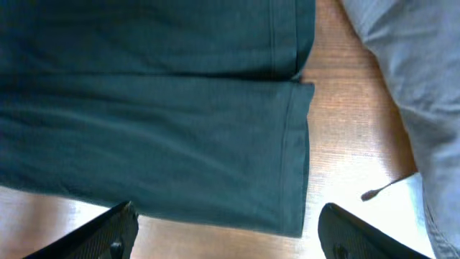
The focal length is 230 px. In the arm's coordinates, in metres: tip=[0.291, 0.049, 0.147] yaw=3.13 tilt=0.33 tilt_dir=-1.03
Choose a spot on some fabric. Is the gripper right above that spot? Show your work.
Fabric: at (154, 107)
Spot straight below the gripper: (255, 140)
Gap right in the image ≈ -0.114 m
Gap up in the image ≈ 0.033 m
Image right, in the arm's axes = (cos(yaw), sin(yaw)) = (cos(3.13), sin(3.13)) = (-1.000, 0.012)
Image up, in the arm's axes = (-sin(yaw), cos(yaw)) = (-0.012, -1.000)
Move = gap right × image right + gap up × image up = -0.114 × (-1.000, 0.012) + 0.033 × (-0.012, -1.000) = (0.114, -0.034) m
Target = tip + move = (0.291, 0.049) + (0.114, -0.034) = (0.405, 0.015) m
Length of the move = √(0.114² + (-0.034)²) = 0.119 m
Lined up (within 0.02 m)? 0.119 ≥ 0.02, so no
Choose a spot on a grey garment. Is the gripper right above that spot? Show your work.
Grey garment: at (407, 29)
Spot straight below the gripper: (255, 140)
Gap right in the image ≈ 0.112 m
Gap up in the image ≈ 0.096 m
Image right, in the arm's axes = (cos(yaw), sin(yaw)) = (cos(3.13), sin(3.13)) = (-1.000, 0.012)
Image up, in the arm's axes = (-sin(yaw), cos(yaw)) = (-0.012, -1.000)
Move = gap right × image right + gap up × image up = 0.112 × (-1.000, 0.012) + 0.096 × (-0.012, -1.000) = (-0.113, -0.095) m
Target = tip + move = (0.291, 0.049) + (-0.113, -0.095) = (0.178, -0.046) m
Length of the move = √((-0.113)² + (-0.095)²) = 0.148 m
Lined up (within 0.02 m)? 0.148 ≥ 0.02, so no
